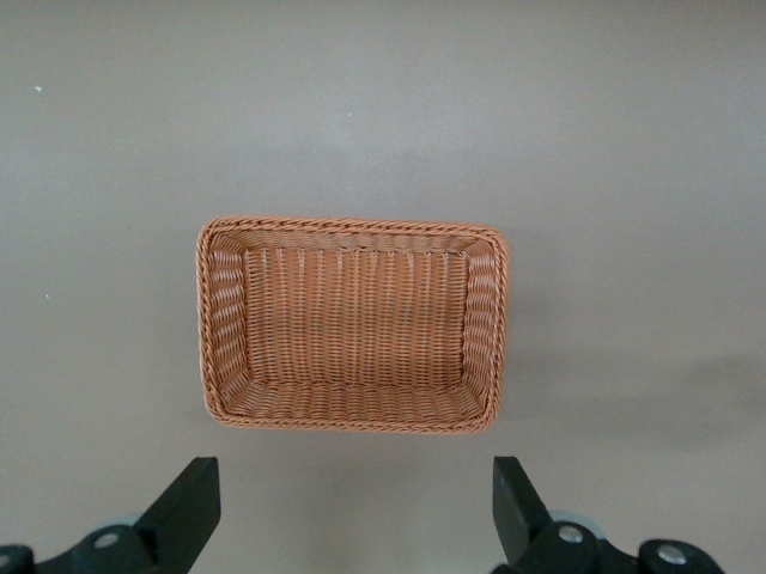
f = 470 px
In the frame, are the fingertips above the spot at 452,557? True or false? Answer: true
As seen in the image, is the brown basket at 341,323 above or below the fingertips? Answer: above
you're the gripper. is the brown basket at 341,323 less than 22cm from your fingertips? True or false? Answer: false
